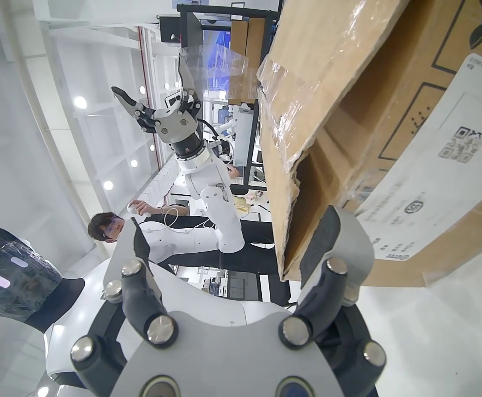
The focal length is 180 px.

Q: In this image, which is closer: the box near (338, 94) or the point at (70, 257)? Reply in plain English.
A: The box near (338, 94) is nearer the lens.
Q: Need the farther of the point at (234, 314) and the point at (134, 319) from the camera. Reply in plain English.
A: That would be the point at (234, 314).
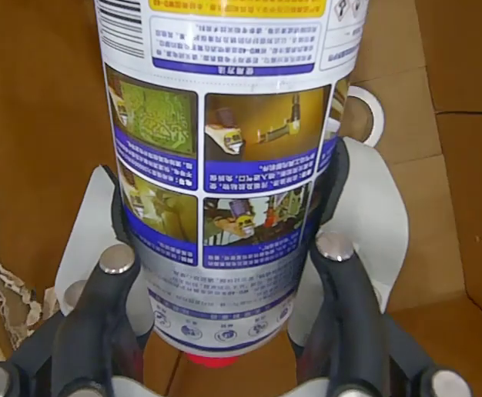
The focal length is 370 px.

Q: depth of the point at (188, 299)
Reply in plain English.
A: Roughly 0.10 m from the viewpoint.
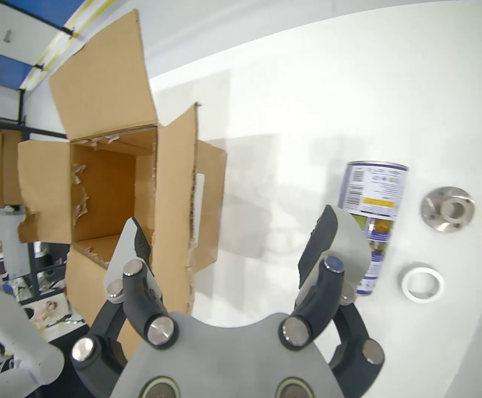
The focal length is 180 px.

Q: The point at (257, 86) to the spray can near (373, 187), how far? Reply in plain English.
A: 0.26 m
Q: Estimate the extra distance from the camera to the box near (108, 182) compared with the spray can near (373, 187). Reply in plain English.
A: My estimate is 0.25 m.
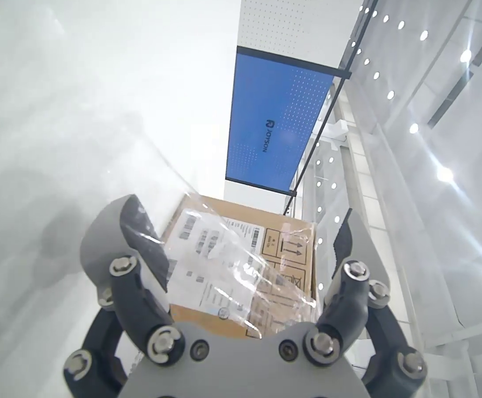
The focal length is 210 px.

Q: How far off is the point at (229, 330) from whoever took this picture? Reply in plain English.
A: Roughly 0.18 m.
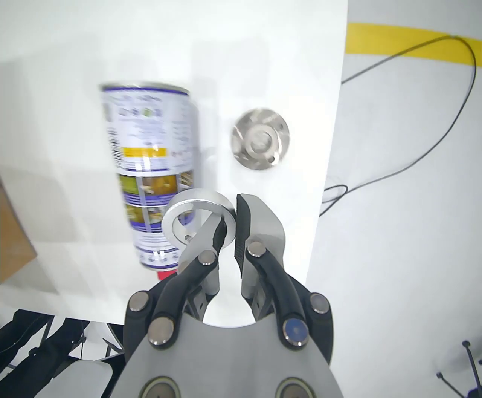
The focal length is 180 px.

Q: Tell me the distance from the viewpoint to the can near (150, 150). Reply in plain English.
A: I'd estimate 0.13 m.
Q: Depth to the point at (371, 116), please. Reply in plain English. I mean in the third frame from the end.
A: Somewhere near 0.25 m.
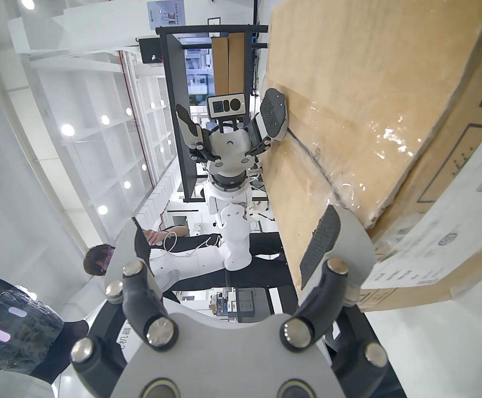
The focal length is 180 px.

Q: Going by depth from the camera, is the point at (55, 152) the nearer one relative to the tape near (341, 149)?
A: no
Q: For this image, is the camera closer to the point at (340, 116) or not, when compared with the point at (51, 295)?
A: yes
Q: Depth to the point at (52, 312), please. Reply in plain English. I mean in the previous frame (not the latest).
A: It's 0.34 m away.
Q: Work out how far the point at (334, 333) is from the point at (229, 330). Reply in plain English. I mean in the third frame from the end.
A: 0.14 m
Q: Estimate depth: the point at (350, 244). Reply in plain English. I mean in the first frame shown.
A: 0.08 m or so.
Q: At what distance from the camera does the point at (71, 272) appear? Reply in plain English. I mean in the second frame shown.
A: The point at (71, 272) sits about 0.09 m away.
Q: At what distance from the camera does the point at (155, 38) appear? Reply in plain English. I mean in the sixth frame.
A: 3.19 m or so.
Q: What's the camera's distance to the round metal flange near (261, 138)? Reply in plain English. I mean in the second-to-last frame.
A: The round metal flange near (261, 138) sits about 0.17 m away.
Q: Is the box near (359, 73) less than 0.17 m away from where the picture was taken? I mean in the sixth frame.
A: yes
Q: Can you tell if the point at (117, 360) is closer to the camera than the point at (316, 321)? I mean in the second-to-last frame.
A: no
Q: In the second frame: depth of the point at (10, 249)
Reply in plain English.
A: I'd say 0.16 m.
